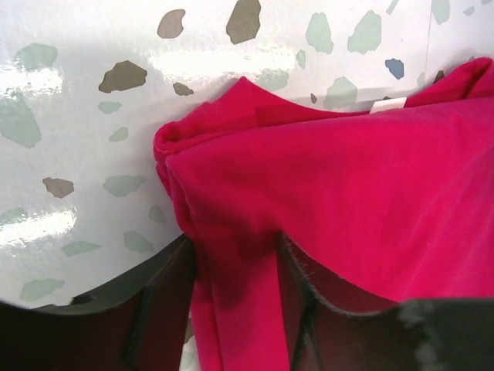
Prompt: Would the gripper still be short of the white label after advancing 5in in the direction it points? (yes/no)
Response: No

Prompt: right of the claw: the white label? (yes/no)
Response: Yes

